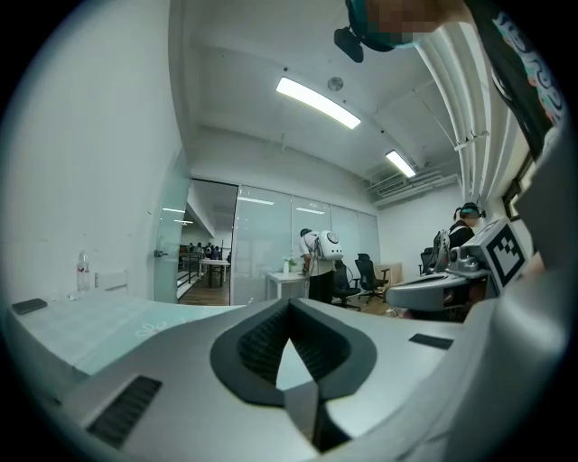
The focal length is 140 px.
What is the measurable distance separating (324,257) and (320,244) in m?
0.181

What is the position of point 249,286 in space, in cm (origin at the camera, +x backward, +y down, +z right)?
(-213.6, 96.7, -65.2)

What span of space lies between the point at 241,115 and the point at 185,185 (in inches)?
61.64

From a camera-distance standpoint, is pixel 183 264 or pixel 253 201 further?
pixel 183 264

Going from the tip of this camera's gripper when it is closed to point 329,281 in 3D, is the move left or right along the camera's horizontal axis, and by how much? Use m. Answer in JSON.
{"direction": "right", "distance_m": 0.585}

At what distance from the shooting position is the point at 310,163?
3203 millimetres

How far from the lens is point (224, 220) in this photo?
3.569m

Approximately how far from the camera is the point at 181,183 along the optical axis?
162.2 cm

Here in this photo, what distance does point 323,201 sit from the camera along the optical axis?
10.336 feet

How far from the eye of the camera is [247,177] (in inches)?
96.66

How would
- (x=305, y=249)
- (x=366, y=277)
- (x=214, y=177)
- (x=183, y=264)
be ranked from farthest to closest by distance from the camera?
(x=183, y=264) > (x=366, y=277) > (x=214, y=177) > (x=305, y=249)

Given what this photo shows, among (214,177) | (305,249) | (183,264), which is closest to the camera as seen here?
(305,249)

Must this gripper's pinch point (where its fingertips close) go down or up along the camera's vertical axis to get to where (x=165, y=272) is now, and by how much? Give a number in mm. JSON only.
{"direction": "down", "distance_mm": 478}

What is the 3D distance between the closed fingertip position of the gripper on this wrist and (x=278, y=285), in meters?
1.803

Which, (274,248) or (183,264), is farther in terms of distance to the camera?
(183,264)

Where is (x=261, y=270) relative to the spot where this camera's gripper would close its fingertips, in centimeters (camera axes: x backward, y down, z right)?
(-216.3, 66.3, -47.8)

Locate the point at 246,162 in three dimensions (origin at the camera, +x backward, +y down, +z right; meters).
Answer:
(-2.488, -1.315, -0.844)

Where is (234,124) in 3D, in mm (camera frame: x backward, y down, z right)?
(-2116, -1976, -1029)

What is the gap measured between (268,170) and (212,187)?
1.185 metres

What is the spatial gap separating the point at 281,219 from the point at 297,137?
5.688 feet

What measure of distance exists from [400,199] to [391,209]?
0.435 meters

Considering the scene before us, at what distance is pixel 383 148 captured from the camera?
7.999 ft

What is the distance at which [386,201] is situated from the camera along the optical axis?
3.676 m

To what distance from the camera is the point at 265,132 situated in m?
2.349

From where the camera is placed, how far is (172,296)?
55.88 inches

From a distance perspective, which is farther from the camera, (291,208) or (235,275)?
(291,208)

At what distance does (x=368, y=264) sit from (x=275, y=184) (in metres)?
2.510
